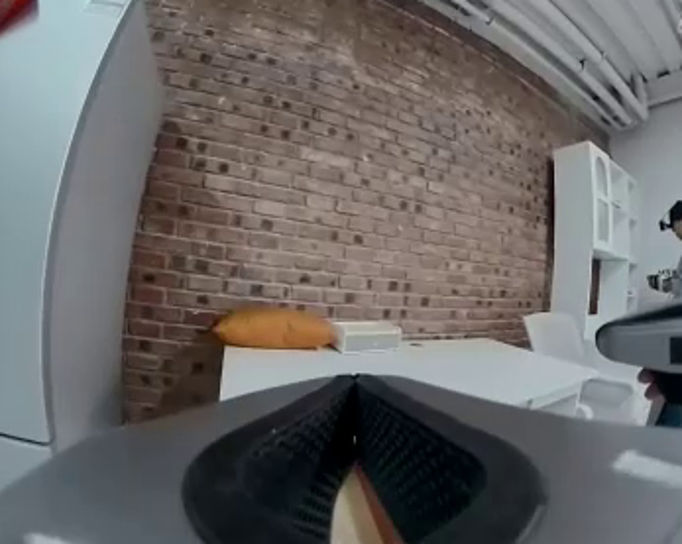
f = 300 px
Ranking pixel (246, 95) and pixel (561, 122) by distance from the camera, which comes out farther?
Farther: pixel (561, 122)

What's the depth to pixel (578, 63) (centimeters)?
It's about 148 centimeters away.

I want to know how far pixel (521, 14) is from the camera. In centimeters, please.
I'd estimate 121 centimeters.

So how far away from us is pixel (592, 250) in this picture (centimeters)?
The depth is 144 centimeters.

